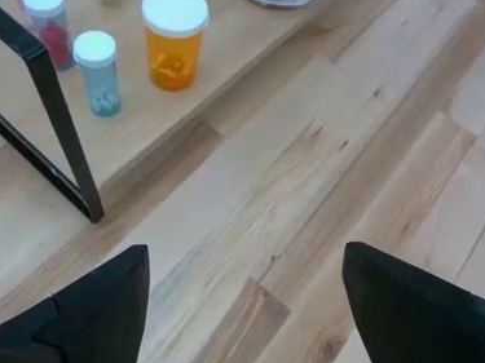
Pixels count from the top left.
Relative to the gripper's fingertips, the cap at (173, 4) is positioned 1.4 inches left, 3.0 inches up and 8.5 inches forward.
